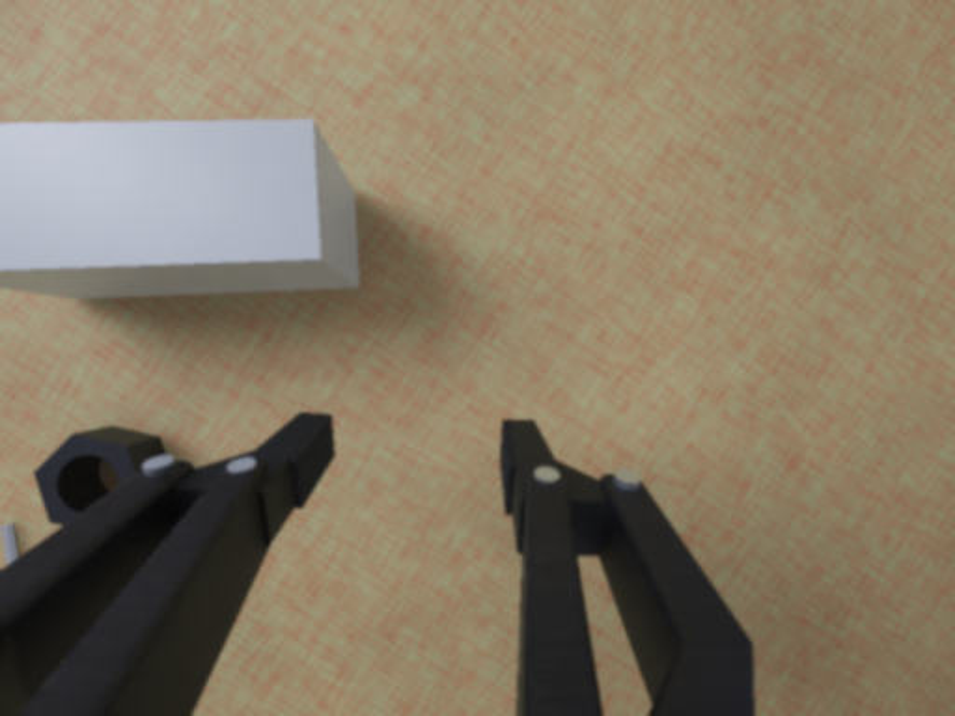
Question: What would it take, sideways and vertically, for the arm to point at the nut (mm)? Roughly is fine. Reply in plain English.
Answer: Lining the jaws up with the nut requires a translation of 132 mm left and 34 mm down.

Question: After going 10 mm forward, am I still short of the block? Write 1 for yes and 0 for no.
Answer: 1

Question: I need to point straight at the block. How much left/right, how much up/down (mm)? Roughly is fine. Reply in plain English.
Answer: To aim the arm at the block, jog it 69 mm left and 57 mm up.

Question: Is the pointing axis of your fingers within 10 mm of the point at [506, 388]? Write 1 for yes and 0 for no.
Answer: 0

Question: The point at [96, 306] right of the gripper? Write 1 for yes and 0 for no.
Answer: 0

Question: Along the line the hand is pointing, how far ahead of the fingertips does the nut lie (mm)? Roughly is fine. Reply in plain English.
Answer: The gripper's remaining advance to be level with the nut is 36 mm.

Question: how far do the fingers have to go forward to get to the point at [506, 388]
In mm, please. Roughly is fine. Reply in plain English.
Answer: Along where the gripper points, the separation between its tips and the point at [506, 388] is 62 mm.

